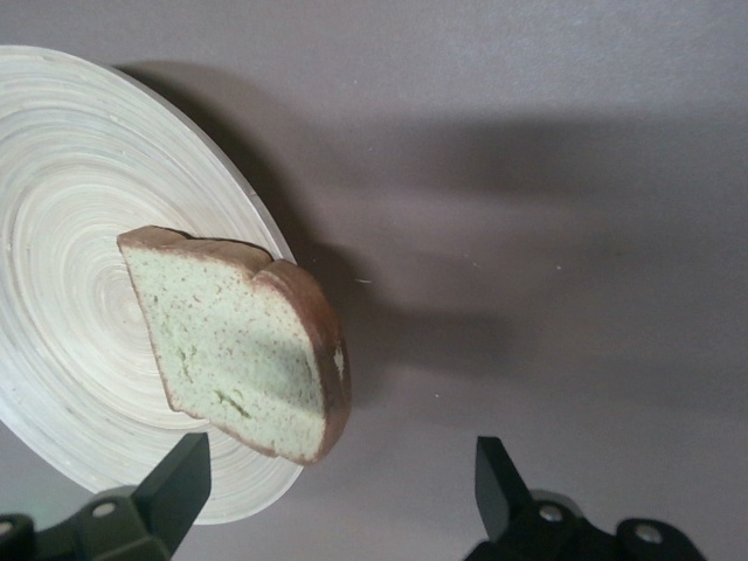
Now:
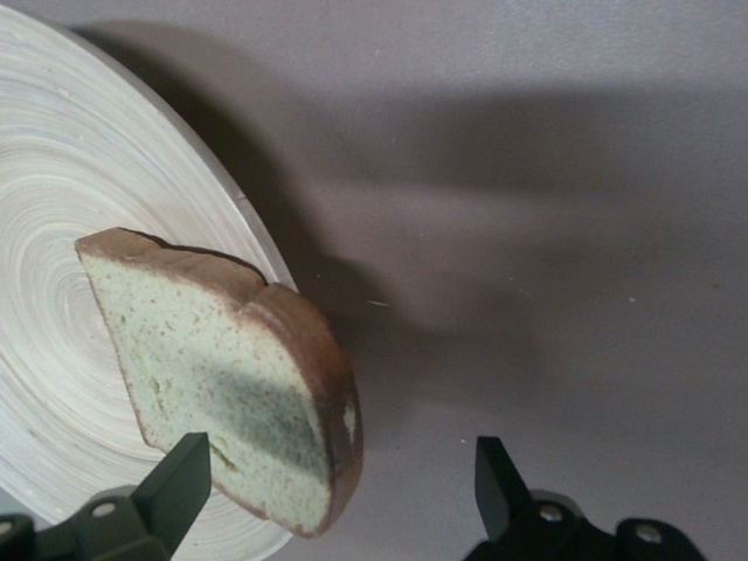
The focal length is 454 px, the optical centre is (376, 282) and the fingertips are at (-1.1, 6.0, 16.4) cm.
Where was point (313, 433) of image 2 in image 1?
[311, 370]
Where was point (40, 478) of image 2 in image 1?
[76, 450]
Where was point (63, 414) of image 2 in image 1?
[97, 392]
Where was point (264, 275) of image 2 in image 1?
[272, 254]
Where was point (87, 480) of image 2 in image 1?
[117, 451]
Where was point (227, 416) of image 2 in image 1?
[243, 369]
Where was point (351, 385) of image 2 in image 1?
[339, 334]
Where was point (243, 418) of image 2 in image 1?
[256, 369]
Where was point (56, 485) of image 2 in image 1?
[91, 456]
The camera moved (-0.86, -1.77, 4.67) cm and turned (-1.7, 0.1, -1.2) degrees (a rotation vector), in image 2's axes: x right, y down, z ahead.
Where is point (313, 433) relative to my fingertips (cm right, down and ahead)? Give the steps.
Same point in image 1: (311, 370)
Lens distortion: small
Without the rotation = (311, 370) rotated by (1.7, -0.1, 1.2) degrees = (309, 355)
Disparity in y = 355 − 433 = -78 px
Pixels from centre = 355 − 282 = 73 px
Depth = (focal length × move down − pixels from centre × move ahead) ÷ disparity = (454 × (-1.77) − 73 × 4.67) ÷ (-78) = (-803.58 − 340.91) ÷ (-78) = -1144.49 ÷ (-78) = 14.7 cm
Right of the camera = (x − centre x) × depth ÷ focal length = (313 − 376) × 14.7 ÷ 454 = -2.0 cm
Down from the camera = (y − centre y) × depth ÷ focal length = (433 − 282) × 14.7 ÷ 454 = 4.9 cm
Offset = (right, down, depth) − fingertips = (-2.0, 4.9, 14.7) − (-1.1, 6.0, 16.4) = (-0.9, -1.1, -1.7) cm
Between the fingers? maybe
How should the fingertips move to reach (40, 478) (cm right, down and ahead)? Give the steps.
Same point in image 1: (76, 450)
Lens distortion: small
Without the rotation = (76, 450) rotated by (1.7, -0.1, 1.2) degrees = (75, 429)
Disparity in y = 429 − 478 = -49 px
Pixels from centre = 429 − 282 = 147 px
Depth = (focal length × move down − pixels from centre × move ahead) ÷ disparity = (454 × (-1.77) − 147 × 4.67) ÷ (-49) = (-803.58 − 686.49) ÷ (-49) = -1490.07 ÷ (-49) = 30.4 cm
Right of the camera ≈ -22.8 cm
Down from the camera ≈ 13.3 cm
Offset = (right, down, depth) − fingertips = (-22.8, 13.3, 30.4) − (-1.1, 6.0, 16.4) = (-21.7, 7.3, 14.0) cm
Between the fingers? no
